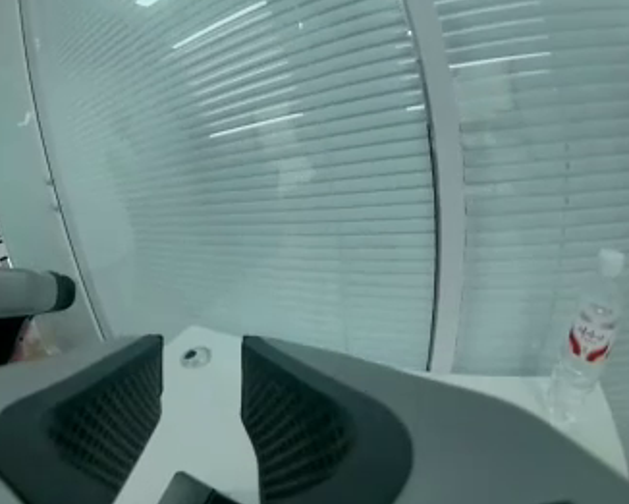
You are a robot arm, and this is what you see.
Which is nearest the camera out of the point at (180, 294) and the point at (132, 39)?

The point at (132, 39).

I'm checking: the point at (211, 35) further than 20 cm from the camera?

Yes.

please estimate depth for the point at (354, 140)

43.6 cm.

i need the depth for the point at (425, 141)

41.0 cm.

